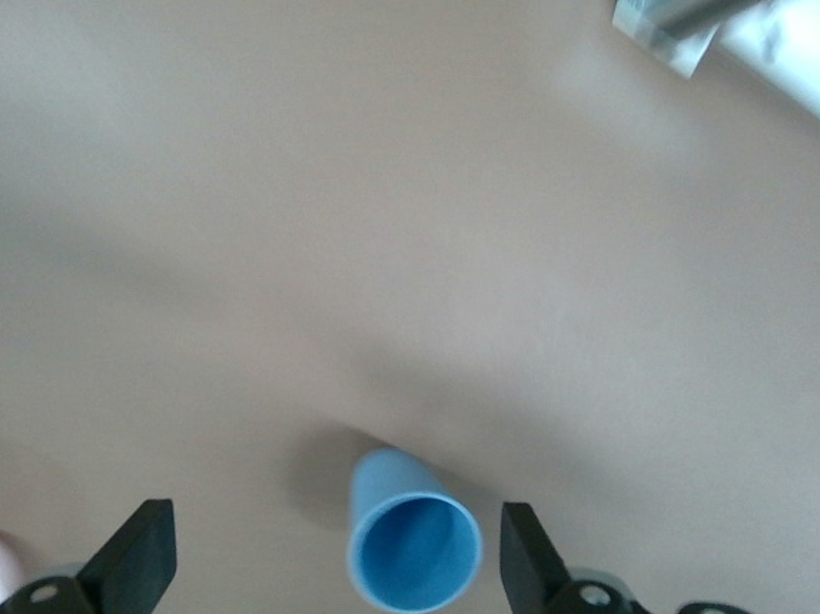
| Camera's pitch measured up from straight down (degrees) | 14° |
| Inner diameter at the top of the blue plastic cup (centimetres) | 7.7 cm |
